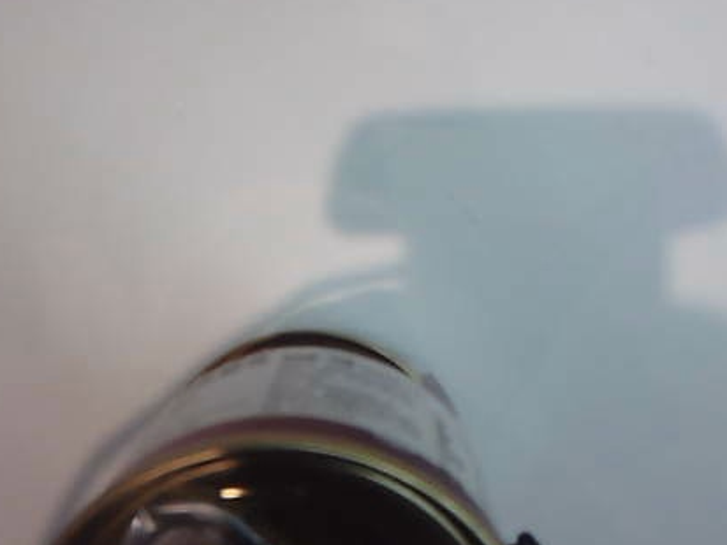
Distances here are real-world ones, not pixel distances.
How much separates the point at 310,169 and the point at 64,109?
6.1 cm

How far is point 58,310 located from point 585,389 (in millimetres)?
119

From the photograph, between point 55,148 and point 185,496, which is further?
point 55,148

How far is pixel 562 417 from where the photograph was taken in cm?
16.6

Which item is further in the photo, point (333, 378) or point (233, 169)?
point (233, 169)

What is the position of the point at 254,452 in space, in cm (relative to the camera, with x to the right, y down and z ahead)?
(-1.0, 1.6, 7.4)

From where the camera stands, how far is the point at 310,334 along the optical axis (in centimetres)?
17.6

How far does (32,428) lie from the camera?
0.18 meters

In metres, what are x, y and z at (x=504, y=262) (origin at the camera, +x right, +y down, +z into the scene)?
(0.030, -0.002, 0.170)

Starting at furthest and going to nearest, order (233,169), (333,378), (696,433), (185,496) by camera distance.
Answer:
1. (233,169)
2. (696,433)
3. (333,378)
4. (185,496)

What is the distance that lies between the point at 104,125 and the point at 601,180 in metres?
0.11

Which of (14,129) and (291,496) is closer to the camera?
(291,496)

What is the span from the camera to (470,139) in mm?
173

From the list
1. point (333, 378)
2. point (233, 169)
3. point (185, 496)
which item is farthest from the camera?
point (233, 169)

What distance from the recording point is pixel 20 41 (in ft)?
0.63

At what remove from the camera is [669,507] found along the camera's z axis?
0.16 metres

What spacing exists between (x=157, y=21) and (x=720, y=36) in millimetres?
125

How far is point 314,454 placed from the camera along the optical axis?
7.4 cm

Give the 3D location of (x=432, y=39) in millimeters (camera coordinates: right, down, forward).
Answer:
(15, -52, 176)

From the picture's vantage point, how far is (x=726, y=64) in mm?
166

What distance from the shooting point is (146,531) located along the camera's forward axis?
0.241ft

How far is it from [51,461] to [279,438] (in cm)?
12.9

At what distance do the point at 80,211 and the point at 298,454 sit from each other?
13.2cm
